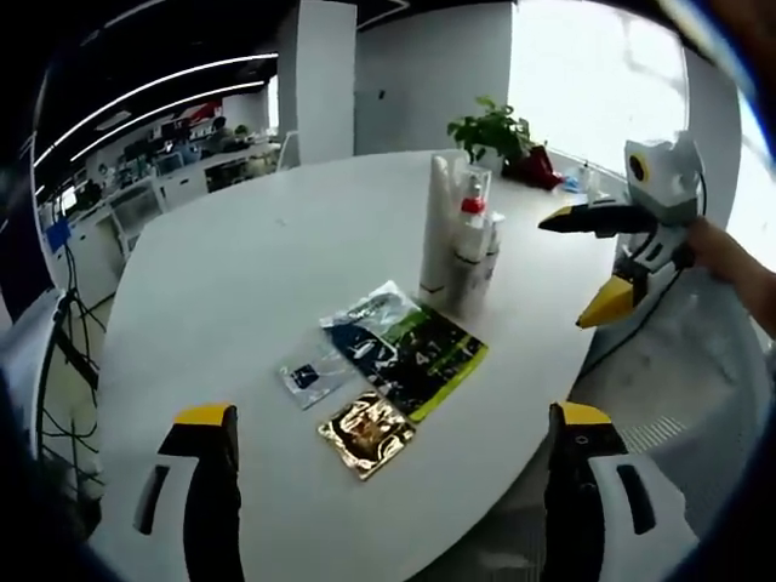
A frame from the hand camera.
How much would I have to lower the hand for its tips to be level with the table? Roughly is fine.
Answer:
0.10 m
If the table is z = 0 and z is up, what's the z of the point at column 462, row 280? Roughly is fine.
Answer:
0.06 m
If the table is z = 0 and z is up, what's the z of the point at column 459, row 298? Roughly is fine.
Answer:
0.03 m
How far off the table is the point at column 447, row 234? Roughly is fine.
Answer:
0.10 m
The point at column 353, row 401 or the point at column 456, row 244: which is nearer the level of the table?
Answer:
the point at column 353, row 401
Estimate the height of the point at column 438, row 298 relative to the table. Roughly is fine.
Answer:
0.02 m
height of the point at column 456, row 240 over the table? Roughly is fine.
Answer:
0.10 m
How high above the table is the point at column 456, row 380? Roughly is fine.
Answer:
0.00 m
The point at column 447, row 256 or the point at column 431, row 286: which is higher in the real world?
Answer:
the point at column 447, row 256
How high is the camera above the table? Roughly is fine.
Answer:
0.22 m
